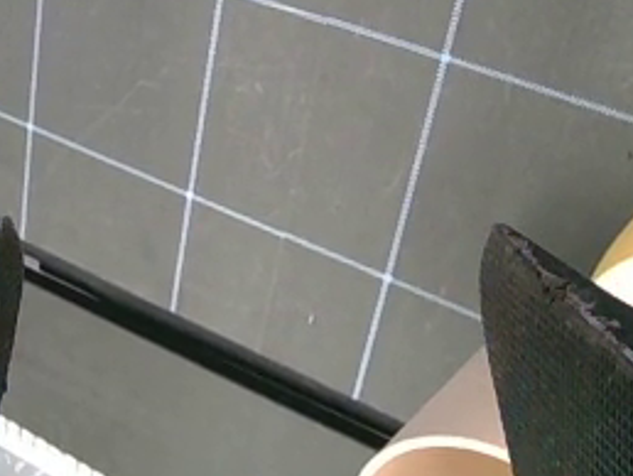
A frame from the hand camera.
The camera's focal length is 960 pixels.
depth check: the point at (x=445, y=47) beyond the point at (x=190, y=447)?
No.

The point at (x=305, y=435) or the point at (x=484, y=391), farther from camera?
The point at (x=305, y=435).

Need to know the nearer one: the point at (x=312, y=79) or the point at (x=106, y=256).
The point at (x=312, y=79).

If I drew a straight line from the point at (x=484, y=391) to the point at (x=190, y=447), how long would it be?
Approximately 0.249 m.

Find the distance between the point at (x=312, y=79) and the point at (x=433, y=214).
Approximately 0.080 m.

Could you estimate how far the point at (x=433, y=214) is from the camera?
Approximately 0.426 m.

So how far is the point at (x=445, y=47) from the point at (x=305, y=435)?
Approximately 0.217 m.

